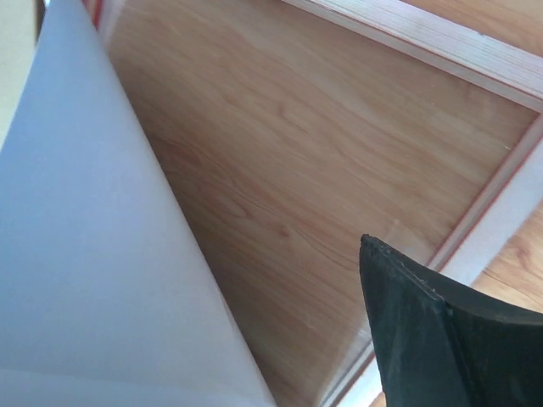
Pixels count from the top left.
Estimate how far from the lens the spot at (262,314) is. 28.4 cm, roughly.
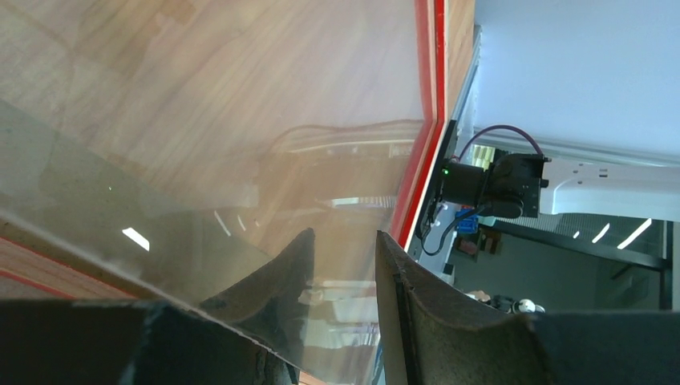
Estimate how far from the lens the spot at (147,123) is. 10.4 cm, roughly.
